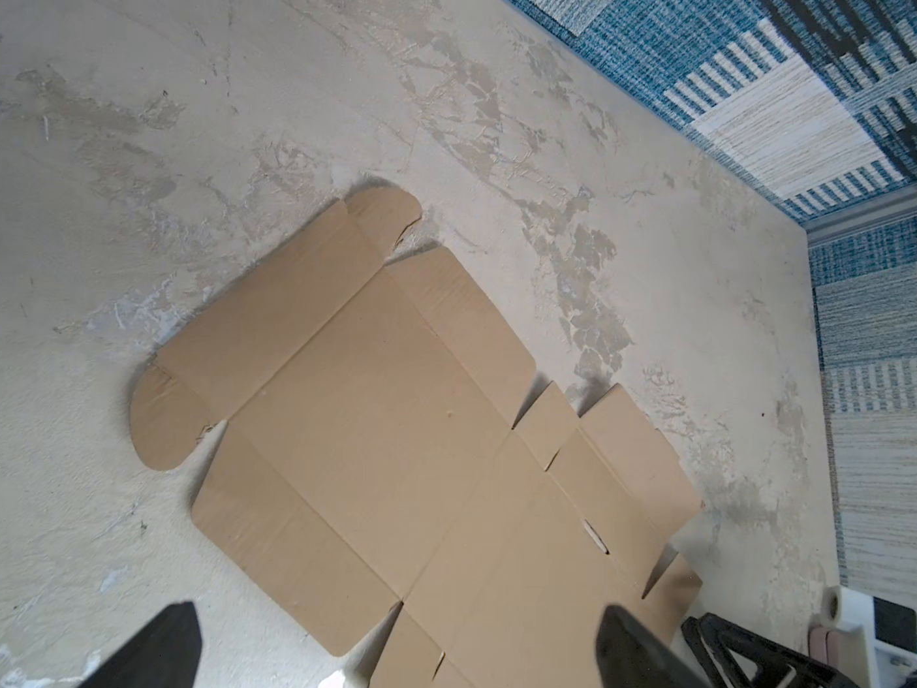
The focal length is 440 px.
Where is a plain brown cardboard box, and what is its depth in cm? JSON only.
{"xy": [378, 493], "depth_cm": 27.6}
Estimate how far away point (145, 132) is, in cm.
24.2
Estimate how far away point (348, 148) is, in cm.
30.2
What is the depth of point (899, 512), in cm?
59.5
